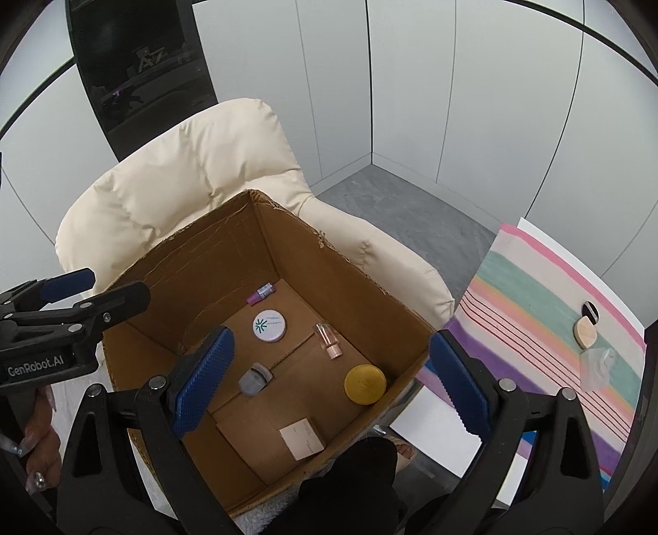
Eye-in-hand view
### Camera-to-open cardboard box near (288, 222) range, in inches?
11.4 inches

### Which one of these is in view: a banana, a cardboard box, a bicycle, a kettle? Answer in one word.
box

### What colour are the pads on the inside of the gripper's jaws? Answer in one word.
blue

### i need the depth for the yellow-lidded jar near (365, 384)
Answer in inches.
11.8 inches

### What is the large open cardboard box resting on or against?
a cream padded chair

